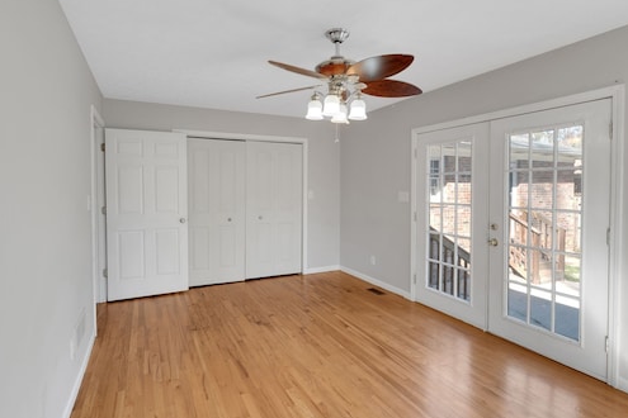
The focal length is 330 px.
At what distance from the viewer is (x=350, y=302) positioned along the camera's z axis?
4.02 m

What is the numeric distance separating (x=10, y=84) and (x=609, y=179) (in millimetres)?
3437

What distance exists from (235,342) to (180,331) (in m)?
0.61

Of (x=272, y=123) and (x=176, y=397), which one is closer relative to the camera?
(x=176, y=397)

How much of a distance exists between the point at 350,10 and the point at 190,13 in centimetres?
99

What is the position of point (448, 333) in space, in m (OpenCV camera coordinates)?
(1.24, 1.15, 3.24)

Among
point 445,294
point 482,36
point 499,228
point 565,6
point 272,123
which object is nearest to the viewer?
point 565,6

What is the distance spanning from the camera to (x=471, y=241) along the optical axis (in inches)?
134

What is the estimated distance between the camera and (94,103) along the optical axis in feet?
10.2

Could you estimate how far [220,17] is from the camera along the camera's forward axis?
2.01m

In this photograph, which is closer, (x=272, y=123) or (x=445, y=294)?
(x=445, y=294)

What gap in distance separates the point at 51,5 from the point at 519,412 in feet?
11.7

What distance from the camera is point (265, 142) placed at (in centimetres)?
481

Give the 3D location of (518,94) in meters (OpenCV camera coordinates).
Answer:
(1.75, -1.00, 2.89)

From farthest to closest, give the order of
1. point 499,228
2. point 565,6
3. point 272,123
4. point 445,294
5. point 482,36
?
point 272,123
point 445,294
point 499,228
point 482,36
point 565,6

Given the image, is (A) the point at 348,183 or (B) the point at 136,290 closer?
(B) the point at 136,290

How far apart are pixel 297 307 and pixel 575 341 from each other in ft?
8.07

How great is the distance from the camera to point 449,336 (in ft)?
10.4

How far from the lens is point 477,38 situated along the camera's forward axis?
2.40 meters

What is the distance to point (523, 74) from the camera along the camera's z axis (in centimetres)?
284

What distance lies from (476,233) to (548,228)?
2.09ft

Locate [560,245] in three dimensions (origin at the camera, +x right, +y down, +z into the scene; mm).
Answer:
(1933, 274, 2732)

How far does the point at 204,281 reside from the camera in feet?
15.0
